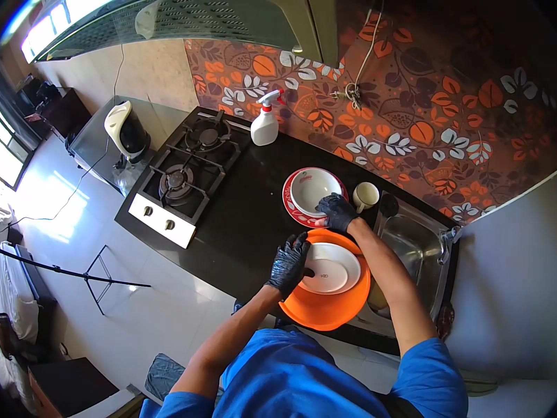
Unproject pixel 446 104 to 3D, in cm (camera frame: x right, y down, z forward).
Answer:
(44.0, -28.5, 38.5)

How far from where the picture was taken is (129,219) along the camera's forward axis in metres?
0.659

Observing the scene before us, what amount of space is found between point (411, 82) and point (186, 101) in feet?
3.059

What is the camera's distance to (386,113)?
20.86 inches

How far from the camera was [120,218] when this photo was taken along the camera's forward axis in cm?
66.2

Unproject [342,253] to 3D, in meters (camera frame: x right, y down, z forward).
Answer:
(0.155, 0.109, 0.500)

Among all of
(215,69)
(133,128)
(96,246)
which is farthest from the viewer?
(96,246)

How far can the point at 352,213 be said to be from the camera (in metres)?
0.562

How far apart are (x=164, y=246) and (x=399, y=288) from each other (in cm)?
69.1

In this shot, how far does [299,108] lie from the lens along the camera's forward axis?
26.60 inches

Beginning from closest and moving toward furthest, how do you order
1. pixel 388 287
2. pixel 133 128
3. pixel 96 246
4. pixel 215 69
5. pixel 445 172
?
1. pixel 388 287
2. pixel 445 172
3. pixel 215 69
4. pixel 133 128
5. pixel 96 246

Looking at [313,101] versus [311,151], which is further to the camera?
[311,151]

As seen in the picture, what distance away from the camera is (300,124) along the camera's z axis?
749 millimetres

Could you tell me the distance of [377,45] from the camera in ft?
1.179

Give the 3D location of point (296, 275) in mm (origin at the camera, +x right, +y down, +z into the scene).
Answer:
(43, 155, 486)

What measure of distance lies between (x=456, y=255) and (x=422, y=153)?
0.497 metres

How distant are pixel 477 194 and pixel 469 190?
4.6 cm

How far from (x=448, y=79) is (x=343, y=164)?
54.5cm

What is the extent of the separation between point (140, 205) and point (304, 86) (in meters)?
0.692

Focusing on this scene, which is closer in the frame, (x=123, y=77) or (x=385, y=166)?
(x=385, y=166)

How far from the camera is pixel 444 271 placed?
633 mm

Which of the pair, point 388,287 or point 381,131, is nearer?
point 388,287

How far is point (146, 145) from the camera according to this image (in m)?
0.833
